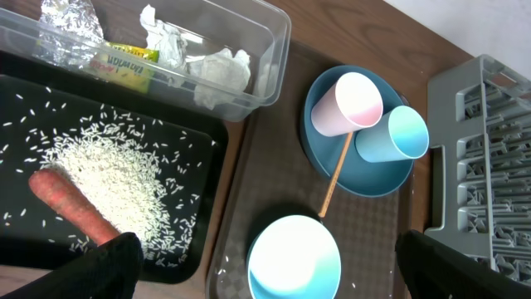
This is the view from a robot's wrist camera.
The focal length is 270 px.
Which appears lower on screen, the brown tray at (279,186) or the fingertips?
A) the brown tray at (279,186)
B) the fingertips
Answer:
B)
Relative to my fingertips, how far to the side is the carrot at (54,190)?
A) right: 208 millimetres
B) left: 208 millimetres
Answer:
B)
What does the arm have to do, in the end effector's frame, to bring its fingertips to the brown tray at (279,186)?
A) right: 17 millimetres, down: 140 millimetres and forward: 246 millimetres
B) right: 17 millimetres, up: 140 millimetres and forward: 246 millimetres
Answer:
A)
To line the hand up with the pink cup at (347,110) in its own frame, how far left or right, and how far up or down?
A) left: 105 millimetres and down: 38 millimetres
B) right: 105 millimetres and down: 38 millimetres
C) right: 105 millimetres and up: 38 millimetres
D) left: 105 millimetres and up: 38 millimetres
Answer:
B)
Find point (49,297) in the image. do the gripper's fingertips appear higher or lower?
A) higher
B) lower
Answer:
A)
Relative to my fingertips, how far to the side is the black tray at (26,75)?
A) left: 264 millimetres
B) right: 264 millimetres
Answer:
A)
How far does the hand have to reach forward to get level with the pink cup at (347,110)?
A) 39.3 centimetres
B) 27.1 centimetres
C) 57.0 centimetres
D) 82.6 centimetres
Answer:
B)
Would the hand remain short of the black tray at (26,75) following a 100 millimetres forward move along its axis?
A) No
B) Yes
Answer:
B)
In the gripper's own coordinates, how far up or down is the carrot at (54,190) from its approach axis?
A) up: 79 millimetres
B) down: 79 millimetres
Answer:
B)
